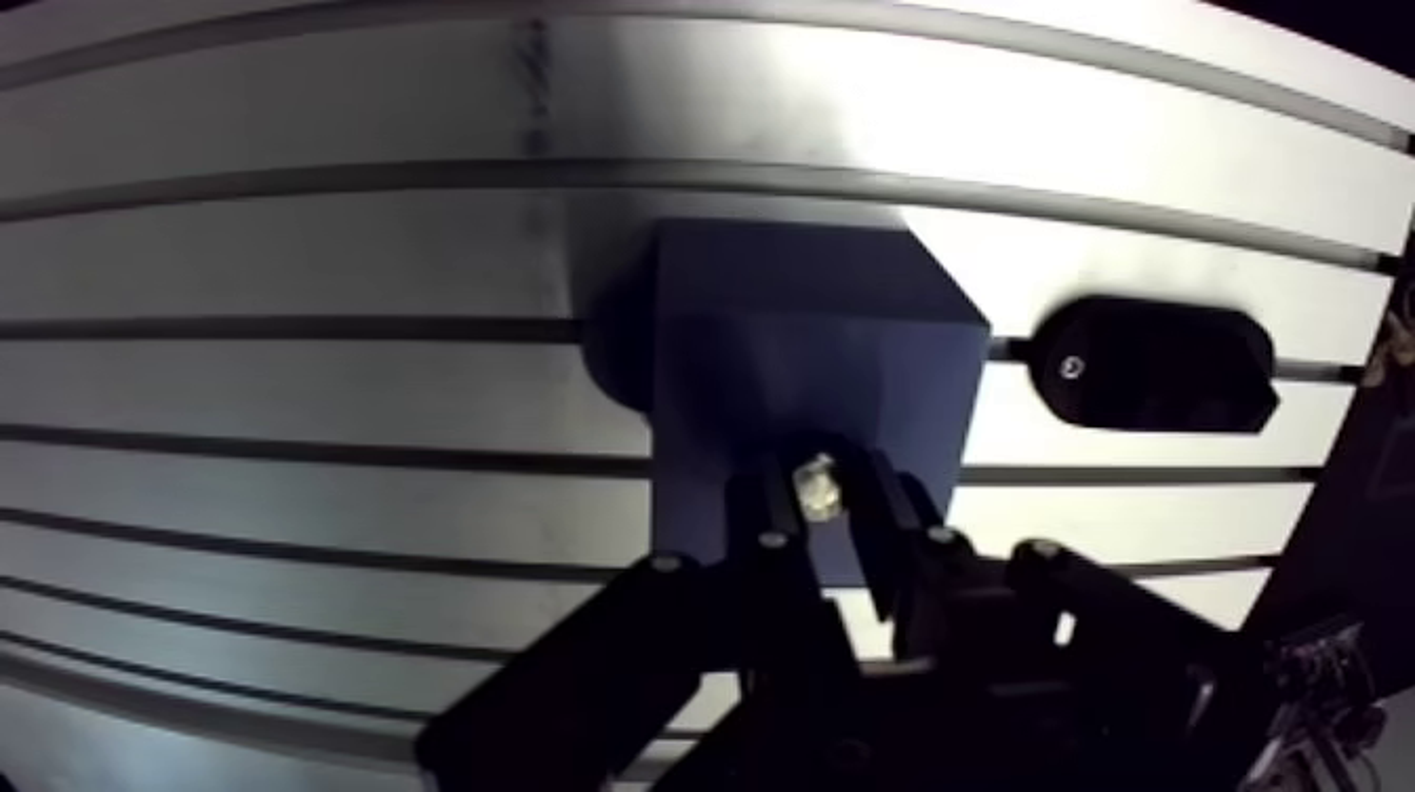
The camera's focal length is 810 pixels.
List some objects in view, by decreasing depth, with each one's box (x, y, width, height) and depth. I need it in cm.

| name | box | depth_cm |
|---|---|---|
| black plastic part | [1025, 297, 253, 137] | 22.7 |
| dark blue box | [651, 219, 339, 367] | 17.0 |

